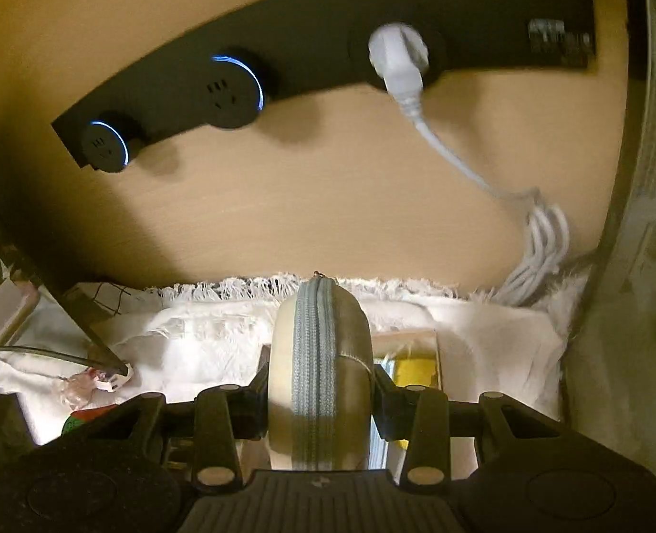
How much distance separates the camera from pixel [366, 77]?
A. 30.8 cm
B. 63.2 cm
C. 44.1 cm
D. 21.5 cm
D
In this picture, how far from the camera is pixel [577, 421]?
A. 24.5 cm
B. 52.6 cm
A
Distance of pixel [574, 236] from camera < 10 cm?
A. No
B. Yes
A
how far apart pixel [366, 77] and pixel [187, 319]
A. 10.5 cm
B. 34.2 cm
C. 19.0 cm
B
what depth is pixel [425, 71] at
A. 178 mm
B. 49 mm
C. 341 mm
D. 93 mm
A
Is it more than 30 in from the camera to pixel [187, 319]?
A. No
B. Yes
A
